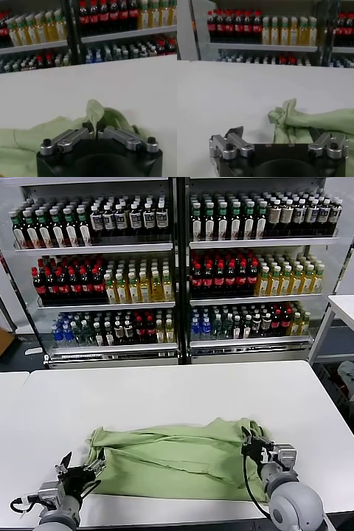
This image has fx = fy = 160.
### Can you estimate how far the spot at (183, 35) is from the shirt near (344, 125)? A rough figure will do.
2125 mm

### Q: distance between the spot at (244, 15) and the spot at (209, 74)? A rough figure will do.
898 mm

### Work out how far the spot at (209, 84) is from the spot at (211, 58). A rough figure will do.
1100 mm

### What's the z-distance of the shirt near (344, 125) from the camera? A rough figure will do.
272 mm

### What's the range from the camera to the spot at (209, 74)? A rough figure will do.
500 mm

